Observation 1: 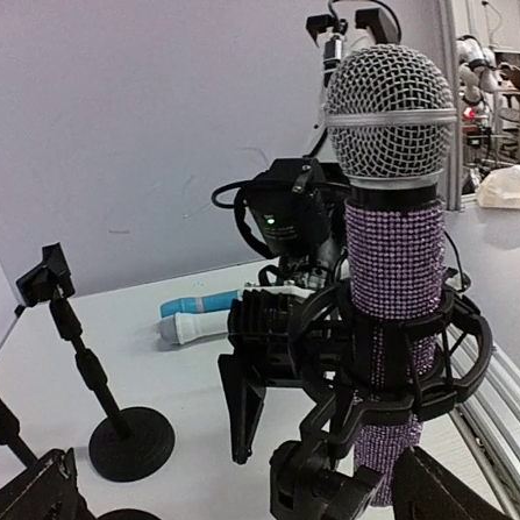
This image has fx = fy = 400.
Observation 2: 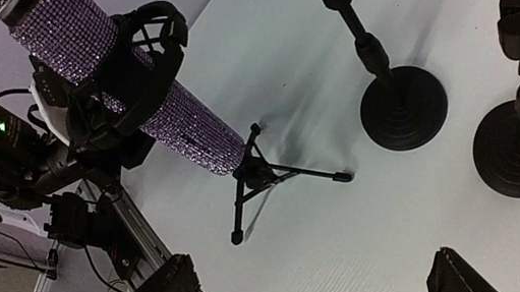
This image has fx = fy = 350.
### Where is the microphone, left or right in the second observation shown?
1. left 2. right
1

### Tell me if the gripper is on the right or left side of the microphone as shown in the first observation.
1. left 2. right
1

